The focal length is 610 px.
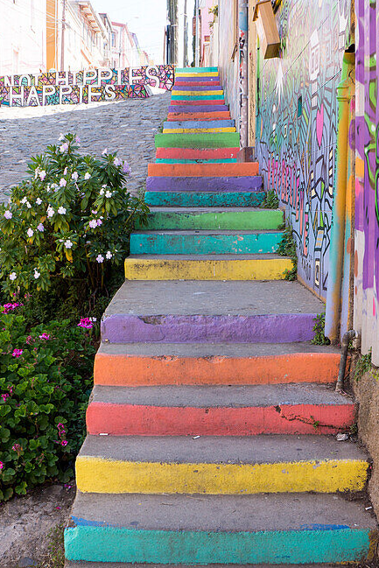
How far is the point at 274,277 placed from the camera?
15.4ft

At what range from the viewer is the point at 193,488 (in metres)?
2.66

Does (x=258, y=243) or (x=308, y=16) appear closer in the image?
(x=308, y=16)

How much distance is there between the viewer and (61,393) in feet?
11.5

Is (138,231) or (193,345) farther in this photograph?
(138,231)

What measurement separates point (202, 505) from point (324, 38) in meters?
2.79

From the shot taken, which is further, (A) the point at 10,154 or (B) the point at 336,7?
(A) the point at 10,154

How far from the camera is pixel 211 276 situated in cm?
468

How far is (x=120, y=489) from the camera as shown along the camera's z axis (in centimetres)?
268

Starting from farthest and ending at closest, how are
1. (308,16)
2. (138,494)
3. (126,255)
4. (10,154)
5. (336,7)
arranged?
(10,154), (126,255), (308,16), (336,7), (138,494)

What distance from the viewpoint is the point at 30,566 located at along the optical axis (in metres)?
2.89

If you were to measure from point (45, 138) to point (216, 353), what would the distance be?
27.7 feet

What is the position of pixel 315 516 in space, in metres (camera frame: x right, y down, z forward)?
(0.52, 0.96, 2.46)

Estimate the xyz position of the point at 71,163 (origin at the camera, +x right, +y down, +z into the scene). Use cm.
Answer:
(-92, -94, 479)

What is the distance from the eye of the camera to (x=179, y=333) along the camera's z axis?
11.7 ft

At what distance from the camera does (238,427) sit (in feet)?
9.62

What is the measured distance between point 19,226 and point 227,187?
2810 millimetres

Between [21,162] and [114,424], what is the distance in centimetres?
719

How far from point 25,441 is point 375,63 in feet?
8.35

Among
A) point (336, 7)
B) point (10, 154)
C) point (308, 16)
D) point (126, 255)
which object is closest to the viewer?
point (336, 7)

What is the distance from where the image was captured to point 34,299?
178 inches

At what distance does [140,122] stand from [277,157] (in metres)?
6.44

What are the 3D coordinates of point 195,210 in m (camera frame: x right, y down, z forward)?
(0.06, -0.69, 5.79)
